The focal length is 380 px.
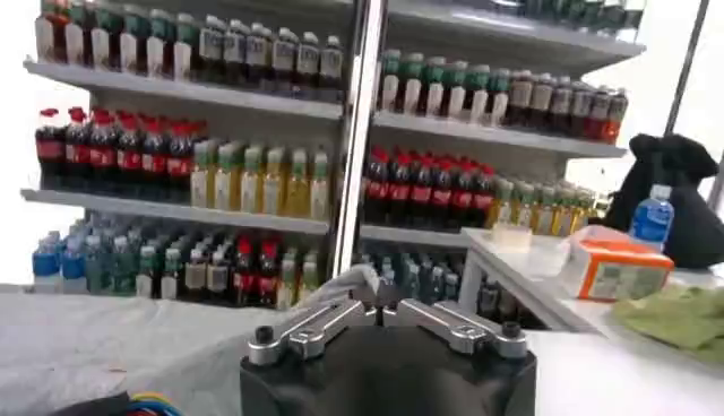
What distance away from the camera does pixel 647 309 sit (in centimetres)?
53.4

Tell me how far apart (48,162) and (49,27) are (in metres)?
0.374

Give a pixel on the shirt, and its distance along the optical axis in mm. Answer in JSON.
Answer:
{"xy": [136, 339], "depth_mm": 355}

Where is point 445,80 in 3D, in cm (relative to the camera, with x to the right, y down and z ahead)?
(25.1, -42.7, 119.1)

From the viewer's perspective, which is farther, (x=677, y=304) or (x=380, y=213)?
(x=380, y=213)

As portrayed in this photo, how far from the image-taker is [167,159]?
111.4 centimetres

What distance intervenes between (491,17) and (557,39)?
0.235 meters

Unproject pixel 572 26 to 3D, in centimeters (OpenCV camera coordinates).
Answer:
(69.1, -63.0, 123.9)

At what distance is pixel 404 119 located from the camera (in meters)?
1.156

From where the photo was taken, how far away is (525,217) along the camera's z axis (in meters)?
1.268

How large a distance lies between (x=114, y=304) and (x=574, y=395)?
0.494m

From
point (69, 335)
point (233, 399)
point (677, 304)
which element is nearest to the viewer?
point (233, 399)

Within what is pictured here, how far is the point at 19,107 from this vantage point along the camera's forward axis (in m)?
1.585

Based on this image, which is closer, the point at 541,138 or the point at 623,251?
the point at 623,251

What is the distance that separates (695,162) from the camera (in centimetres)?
108.8

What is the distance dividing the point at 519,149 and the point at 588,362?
126.8 centimetres

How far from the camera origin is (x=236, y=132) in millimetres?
1425

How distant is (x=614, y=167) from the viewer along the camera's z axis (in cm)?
140.2
